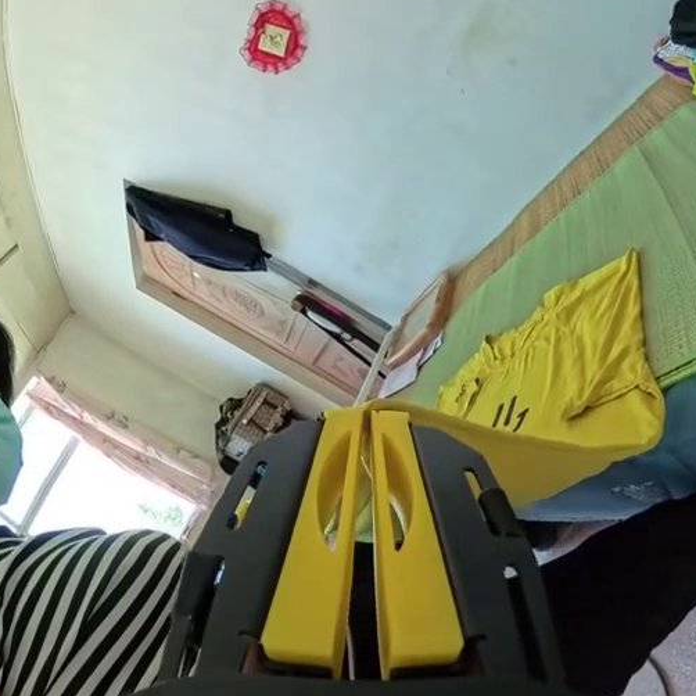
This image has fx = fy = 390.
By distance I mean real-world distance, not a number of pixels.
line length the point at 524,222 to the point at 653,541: 1.31 meters
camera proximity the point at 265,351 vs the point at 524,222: The point at 524,222
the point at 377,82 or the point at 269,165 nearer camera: The point at 377,82
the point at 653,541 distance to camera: 0.38 meters
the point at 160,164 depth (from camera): 2.08 meters
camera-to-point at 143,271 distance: 3.17 meters
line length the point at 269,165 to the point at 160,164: 0.78 meters
